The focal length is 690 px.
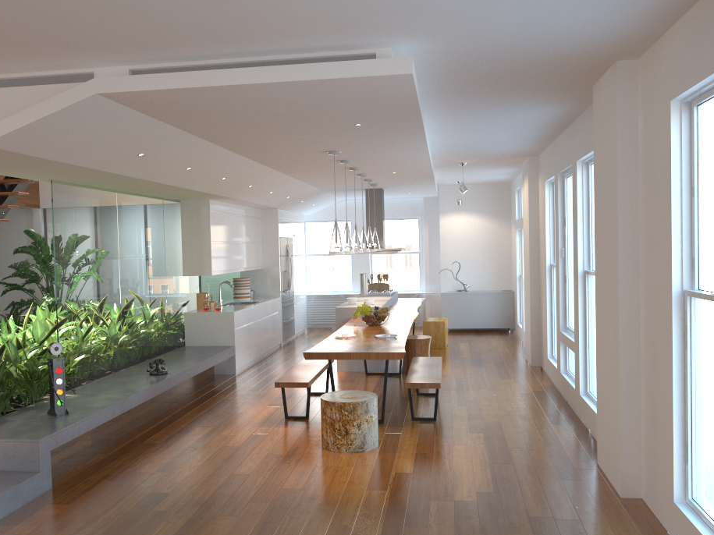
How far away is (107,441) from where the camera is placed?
19.3 ft

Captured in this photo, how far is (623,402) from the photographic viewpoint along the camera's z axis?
434cm

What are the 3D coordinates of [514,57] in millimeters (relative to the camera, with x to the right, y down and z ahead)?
(930, -1241, 4115)

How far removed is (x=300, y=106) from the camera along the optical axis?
4.46m

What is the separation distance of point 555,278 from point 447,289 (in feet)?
17.8

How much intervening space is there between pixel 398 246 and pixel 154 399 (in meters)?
7.52

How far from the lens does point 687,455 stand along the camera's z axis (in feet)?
12.1

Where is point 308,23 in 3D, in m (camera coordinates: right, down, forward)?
(-0.24, -1.19, 3.37)

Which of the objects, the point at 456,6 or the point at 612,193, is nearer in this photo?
the point at 456,6

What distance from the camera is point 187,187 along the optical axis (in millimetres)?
7218

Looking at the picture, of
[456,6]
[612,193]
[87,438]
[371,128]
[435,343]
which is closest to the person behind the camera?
[456,6]

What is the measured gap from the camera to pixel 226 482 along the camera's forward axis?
15.7ft

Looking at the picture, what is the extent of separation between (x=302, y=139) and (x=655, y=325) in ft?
10.3

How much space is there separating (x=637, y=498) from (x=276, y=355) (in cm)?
676

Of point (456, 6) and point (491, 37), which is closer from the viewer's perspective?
point (456, 6)

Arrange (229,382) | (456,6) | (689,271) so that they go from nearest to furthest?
(456,6) < (689,271) < (229,382)

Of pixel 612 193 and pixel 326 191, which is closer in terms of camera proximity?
pixel 612 193

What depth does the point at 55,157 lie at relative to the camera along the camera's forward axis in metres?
4.73

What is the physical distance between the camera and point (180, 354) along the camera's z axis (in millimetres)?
8255

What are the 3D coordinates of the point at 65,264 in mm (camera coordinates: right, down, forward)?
(-2637, -25, 6196)

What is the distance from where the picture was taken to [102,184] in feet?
21.5

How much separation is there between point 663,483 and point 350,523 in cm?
178

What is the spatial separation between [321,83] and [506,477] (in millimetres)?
2904
